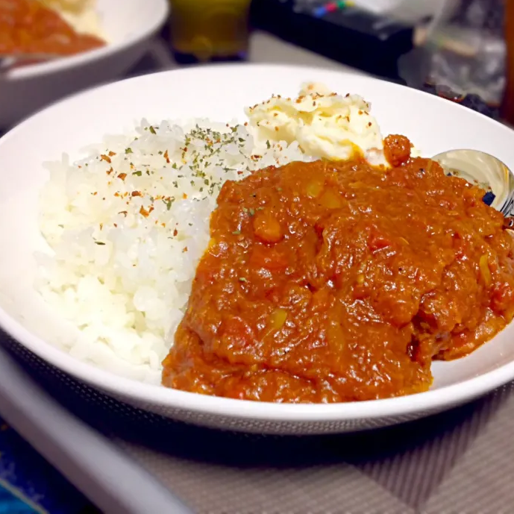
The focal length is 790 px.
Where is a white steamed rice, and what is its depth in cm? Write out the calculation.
Position in the image: (136, 232)
Edges: (67, 346), (206, 122)
Span in the image = sqrt((206 - 67)**2 + (346 - 122)**2) = 264 px
Actual span ~ 10.0 cm
Depth = focal length * actual span / span in the image = 790 * 10.0 / 264 = 29.9 cm
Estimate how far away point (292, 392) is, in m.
0.242
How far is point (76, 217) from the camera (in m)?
0.302
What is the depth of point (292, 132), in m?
0.339
